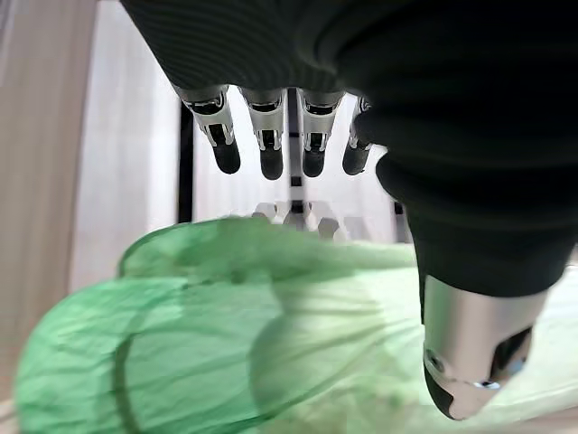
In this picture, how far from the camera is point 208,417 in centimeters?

9.4 cm

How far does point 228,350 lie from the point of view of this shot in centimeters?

9.9 cm

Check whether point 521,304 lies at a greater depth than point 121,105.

No

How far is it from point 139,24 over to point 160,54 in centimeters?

1.0 cm

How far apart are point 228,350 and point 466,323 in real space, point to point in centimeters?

7.4 cm

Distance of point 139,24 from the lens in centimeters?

6.9 cm

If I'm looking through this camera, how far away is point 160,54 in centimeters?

7.8 cm

